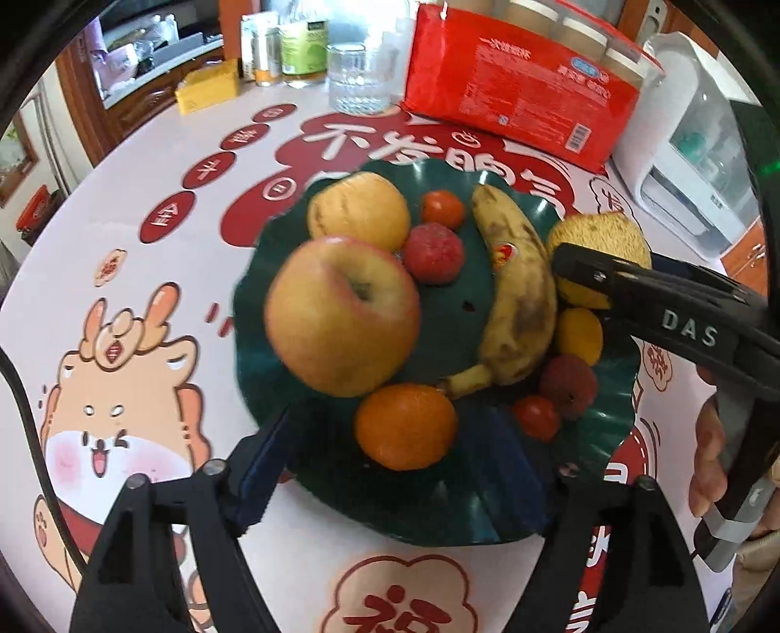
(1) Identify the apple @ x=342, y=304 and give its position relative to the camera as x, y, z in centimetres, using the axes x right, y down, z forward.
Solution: (-1.5, -0.9, 10.0)
